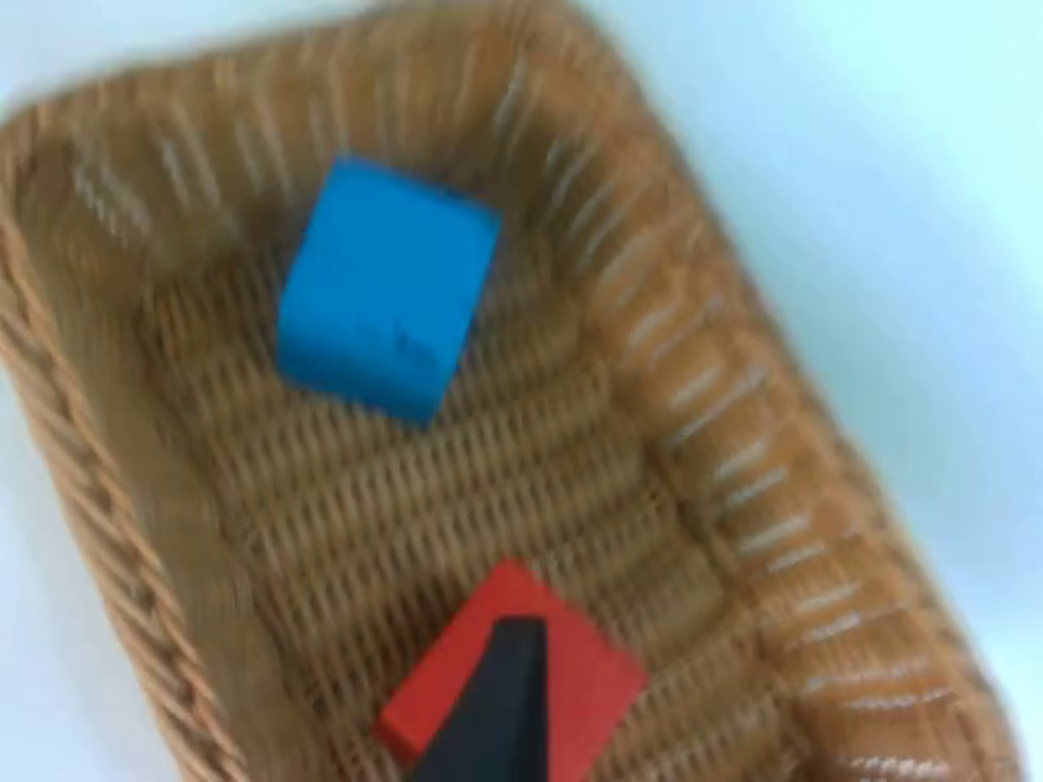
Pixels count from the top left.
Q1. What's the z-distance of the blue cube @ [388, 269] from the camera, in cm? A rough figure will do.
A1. Roughly 27cm

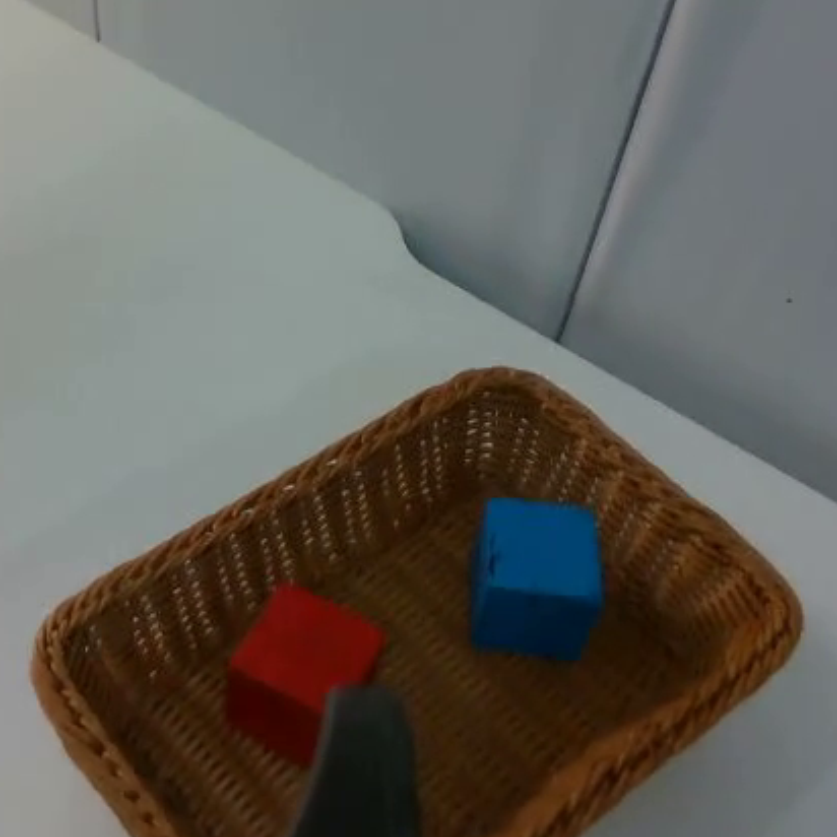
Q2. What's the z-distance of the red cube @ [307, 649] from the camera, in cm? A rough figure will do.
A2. Roughly 50cm

